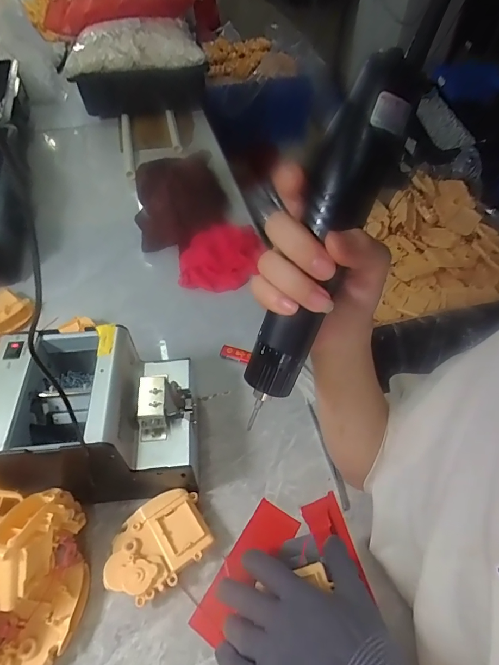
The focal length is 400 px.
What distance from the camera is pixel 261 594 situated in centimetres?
31.4

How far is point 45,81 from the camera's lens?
1014mm

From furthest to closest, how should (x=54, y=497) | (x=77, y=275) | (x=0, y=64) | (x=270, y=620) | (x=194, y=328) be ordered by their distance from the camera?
(x=0, y=64)
(x=77, y=275)
(x=194, y=328)
(x=54, y=497)
(x=270, y=620)

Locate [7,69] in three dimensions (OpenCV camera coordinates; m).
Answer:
(-0.578, -0.628, 0.945)

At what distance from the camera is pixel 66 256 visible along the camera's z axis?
26.29 inches

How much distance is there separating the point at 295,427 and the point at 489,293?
0.473 meters

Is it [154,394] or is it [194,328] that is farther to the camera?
[194,328]

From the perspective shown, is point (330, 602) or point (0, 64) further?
point (0, 64)

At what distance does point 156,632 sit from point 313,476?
209mm

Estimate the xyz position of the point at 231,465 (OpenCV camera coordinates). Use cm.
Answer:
(-2.0, 15.0, 44.7)

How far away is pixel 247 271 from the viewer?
0.631 meters

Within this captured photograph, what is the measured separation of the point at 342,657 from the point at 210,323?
0.417 metres

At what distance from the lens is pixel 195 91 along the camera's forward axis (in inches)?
39.53

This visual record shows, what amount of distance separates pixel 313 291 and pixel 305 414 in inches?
11.61

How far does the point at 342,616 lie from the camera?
0.948 feet

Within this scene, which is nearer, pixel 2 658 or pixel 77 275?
pixel 2 658

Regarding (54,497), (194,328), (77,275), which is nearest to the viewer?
(54,497)

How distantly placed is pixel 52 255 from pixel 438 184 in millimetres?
803

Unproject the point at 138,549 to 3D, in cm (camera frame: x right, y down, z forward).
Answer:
(-10.4, 20.3, 37.0)

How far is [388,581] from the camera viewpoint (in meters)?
0.377

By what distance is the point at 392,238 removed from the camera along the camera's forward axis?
844mm

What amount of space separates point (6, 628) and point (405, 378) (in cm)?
41.3

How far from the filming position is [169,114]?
96.2 centimetres
